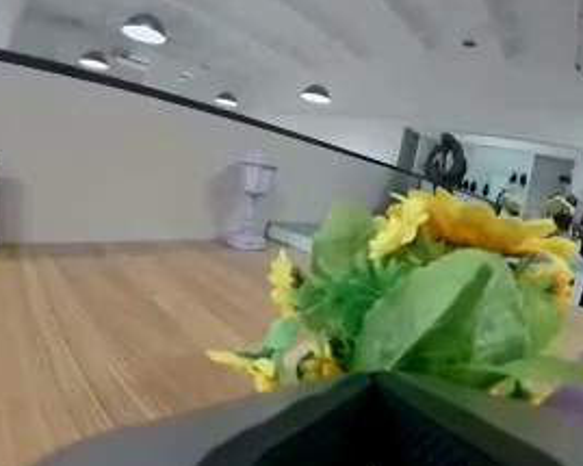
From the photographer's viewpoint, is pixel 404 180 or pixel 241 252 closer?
pixel 241 252

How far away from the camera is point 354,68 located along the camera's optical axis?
5.820 m

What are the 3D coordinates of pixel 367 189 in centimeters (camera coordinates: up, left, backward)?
(14.0, -24.1, -102.4)

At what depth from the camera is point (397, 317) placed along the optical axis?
12.1 centimetres

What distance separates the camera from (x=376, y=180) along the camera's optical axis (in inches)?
41.25

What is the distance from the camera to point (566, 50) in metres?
3.224

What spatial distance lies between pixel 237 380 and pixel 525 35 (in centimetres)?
540.2

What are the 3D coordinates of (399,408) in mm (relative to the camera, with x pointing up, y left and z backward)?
(-54, -31, -89)

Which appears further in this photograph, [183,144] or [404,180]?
[404,180]

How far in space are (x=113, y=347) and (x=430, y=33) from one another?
5.708m

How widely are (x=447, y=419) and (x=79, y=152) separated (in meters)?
0.536

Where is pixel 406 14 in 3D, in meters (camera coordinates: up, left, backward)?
(3.191, -1.533, -3.926)

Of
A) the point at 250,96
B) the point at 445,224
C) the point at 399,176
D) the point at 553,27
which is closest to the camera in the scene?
the point at 445,224

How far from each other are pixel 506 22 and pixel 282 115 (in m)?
4.484

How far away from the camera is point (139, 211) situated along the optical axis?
53.8 cm

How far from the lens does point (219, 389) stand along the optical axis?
0.230 meters

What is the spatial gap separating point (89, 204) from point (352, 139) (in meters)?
6.021

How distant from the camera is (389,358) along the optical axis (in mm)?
118

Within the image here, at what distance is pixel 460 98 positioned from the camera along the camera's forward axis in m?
4.771

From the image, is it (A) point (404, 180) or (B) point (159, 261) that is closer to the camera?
(B) point (159, 261)

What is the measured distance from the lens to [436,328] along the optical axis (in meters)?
0.113

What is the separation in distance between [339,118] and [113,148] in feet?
20.125

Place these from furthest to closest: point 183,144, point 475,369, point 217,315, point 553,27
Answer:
point 553,27 > point 183,144 > point 217,315 > point 475,369
